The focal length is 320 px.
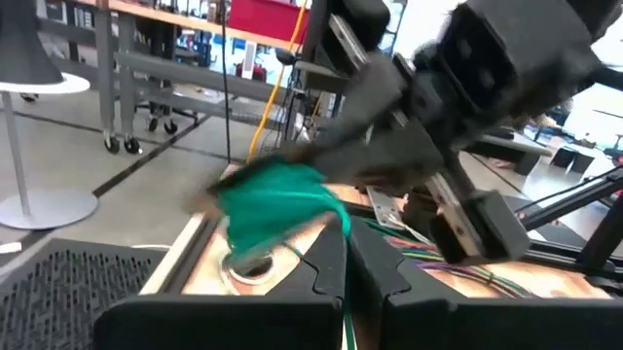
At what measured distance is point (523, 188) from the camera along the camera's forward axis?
349.2cm

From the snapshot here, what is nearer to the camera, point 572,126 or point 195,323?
point 195,323

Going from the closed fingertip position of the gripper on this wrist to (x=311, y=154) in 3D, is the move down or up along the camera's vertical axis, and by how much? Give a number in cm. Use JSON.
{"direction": "up", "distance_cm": 3.2}

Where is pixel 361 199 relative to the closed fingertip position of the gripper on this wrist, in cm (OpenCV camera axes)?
(9.4, 2.8, 58.1)

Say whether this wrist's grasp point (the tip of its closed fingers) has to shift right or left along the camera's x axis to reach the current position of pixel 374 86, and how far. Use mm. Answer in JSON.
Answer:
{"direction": "right", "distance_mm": 22}

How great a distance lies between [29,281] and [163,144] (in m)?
2.154

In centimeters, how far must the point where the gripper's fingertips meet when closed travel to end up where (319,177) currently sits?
5.6

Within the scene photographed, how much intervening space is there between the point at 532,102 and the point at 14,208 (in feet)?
6.622

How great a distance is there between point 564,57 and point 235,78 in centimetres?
201.0

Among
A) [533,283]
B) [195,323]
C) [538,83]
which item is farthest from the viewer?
[533,283]

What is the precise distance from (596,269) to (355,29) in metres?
0.732

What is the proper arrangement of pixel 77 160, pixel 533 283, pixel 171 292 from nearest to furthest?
pixel 171 292 < pixel 533 283 < pixel 77 160

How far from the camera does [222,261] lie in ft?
1.413

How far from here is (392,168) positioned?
6.52 inches

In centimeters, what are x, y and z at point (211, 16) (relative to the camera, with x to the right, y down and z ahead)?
(-67.3, -106.6, 205.6)

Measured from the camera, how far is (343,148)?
0.167 m

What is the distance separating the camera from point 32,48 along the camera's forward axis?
4.012 ft

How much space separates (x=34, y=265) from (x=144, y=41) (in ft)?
6.961

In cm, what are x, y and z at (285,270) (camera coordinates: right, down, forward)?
(-4.1, 13.3, 45.1)

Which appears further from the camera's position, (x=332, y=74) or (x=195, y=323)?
(x=332, y=74)

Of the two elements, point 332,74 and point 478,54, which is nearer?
point 478,54

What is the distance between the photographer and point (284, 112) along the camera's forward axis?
215.5 cm

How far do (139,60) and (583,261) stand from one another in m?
2.356

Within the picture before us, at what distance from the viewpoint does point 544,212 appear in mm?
578

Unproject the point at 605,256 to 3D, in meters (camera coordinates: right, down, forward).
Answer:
(0.565, 0.151, 0.604)

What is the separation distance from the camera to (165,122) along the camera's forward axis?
109.56 inches

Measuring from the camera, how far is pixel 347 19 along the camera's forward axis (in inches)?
7.46
